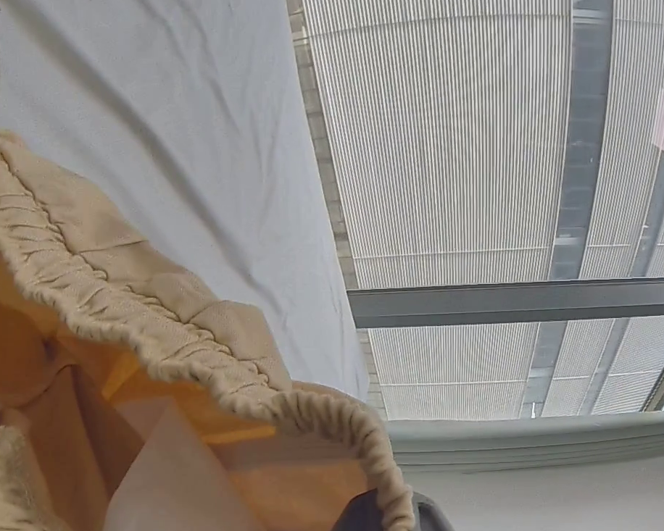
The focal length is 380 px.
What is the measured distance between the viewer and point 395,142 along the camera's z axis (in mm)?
1179

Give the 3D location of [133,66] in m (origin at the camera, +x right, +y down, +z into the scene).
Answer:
(-0.245, -0.242, 0.408)

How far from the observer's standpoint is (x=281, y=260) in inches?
33.14

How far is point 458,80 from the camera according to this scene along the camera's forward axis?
3.369ft

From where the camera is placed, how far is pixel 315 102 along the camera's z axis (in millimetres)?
1154

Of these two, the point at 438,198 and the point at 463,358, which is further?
the point at 463,358

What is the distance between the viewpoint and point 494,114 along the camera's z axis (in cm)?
106.1

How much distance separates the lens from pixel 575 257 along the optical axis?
1.27m

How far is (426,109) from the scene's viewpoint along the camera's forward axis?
3.601ft

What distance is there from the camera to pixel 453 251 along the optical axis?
137.0cm

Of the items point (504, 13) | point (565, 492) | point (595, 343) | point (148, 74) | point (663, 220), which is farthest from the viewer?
point (565, 492)

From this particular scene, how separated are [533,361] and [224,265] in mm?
1444

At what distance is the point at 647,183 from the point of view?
1.03m

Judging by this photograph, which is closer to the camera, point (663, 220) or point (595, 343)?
point (663, 220)

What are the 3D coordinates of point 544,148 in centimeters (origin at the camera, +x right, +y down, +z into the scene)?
(67.9, -39.7, 107.7)

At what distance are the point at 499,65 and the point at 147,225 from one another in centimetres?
103.8

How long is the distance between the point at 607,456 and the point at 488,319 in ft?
4.09

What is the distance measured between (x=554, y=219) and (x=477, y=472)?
145.2cm

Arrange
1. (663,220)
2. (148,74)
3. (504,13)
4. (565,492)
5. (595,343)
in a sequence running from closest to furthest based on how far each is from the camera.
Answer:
(148,74) < (504,13) < (663,220) < (595,343) < (565,492)

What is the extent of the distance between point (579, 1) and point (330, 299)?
3.877 feet

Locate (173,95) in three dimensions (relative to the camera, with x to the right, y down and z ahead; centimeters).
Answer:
(-22.2, -23.6, 48.8)

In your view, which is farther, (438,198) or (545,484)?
(545,484)

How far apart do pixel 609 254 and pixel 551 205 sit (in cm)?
35.8
